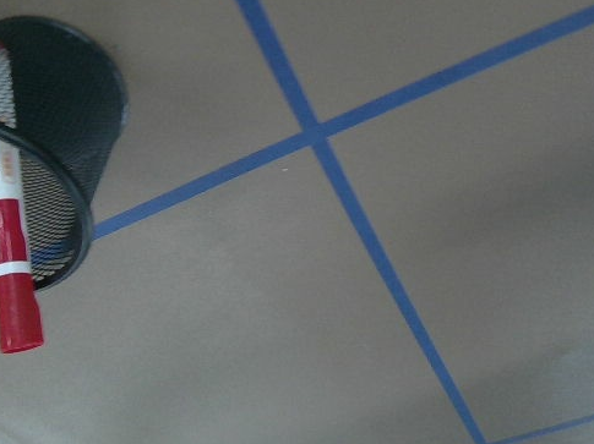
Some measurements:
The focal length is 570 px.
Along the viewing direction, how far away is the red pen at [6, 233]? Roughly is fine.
Around 24 centimetres
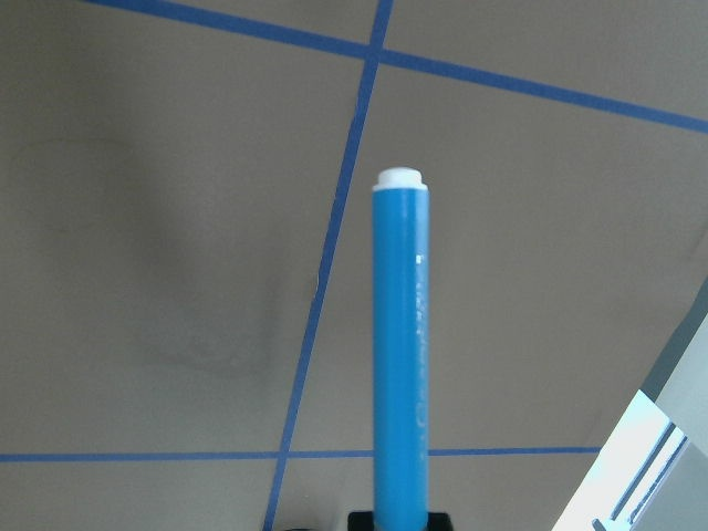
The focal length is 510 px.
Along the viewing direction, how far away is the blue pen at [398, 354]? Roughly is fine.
Around 14 centimetres
